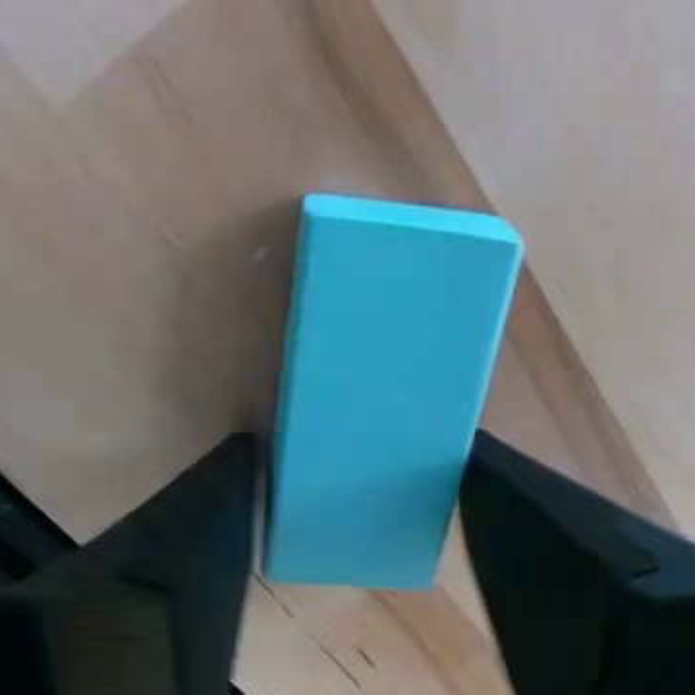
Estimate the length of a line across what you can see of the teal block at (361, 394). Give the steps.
Physical size ≈ 2.9 cm
Opposite edges: (280, 384), (479, 410)
Size in the image = √((479 - 280)² + (410 - 384)²) = 201 px
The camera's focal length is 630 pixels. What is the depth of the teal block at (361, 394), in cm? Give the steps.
Distance = focal length · physical size / size in the image = 630 · 2.9 / 201 = 9.1 cm
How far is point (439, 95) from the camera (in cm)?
8.4
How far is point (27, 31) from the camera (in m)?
0.08
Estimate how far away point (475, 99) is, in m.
0.09
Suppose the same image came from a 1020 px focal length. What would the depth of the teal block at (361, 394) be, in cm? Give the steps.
Distance = focal length · physical size / size in the image = 1020 · 2.9 / 201 = 14.7 cm
